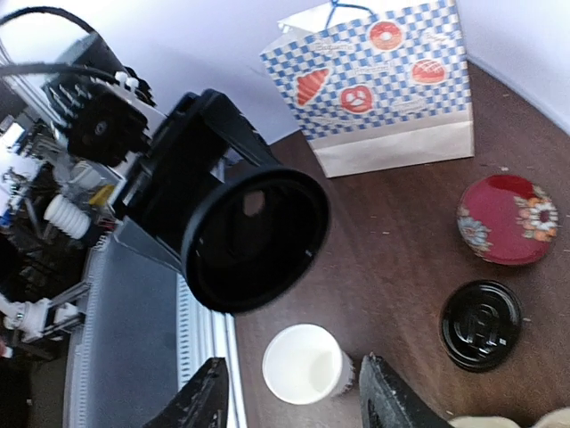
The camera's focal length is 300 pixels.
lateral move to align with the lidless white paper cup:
Right: 1.7 cm.
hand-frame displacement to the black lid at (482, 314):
Right: 20.2 cm, then down: 11.7 cm, then forward: 13.5 cm.
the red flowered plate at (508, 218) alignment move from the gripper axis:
Right: 31.9 cm, then down: 6.7 cm.
